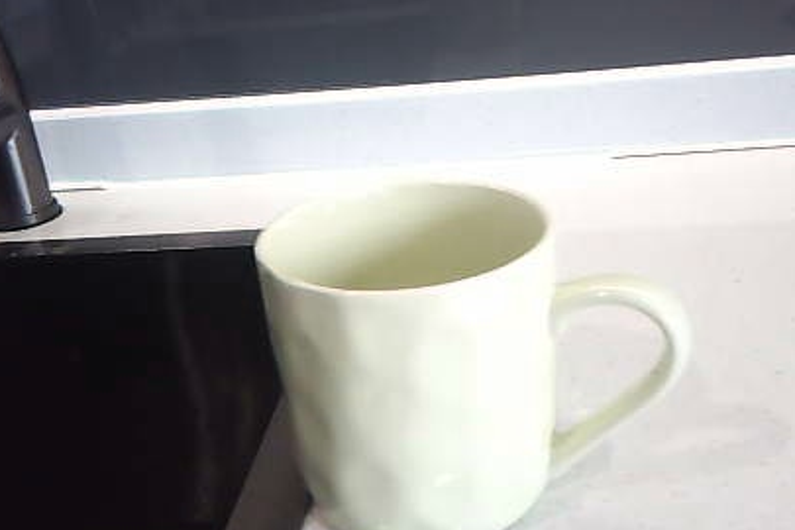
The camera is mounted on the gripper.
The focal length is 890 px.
Quick check: width of the mug?
(A) 0.117 m
(B) 0.205 m
(C) 0.361 m
(D) 0.066 m
Answer: (A)
